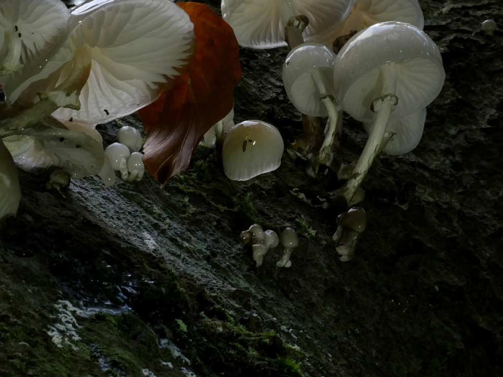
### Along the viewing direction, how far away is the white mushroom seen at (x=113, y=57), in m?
0.309 m

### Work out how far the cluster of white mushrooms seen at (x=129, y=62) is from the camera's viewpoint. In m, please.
0.311 m

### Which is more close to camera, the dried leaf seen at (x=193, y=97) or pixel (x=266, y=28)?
The dried leaf seen at (x=193, y=97)

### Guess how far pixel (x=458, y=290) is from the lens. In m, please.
0.350 m

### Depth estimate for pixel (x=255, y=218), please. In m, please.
0.357 m

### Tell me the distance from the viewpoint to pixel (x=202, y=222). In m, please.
0.354 m

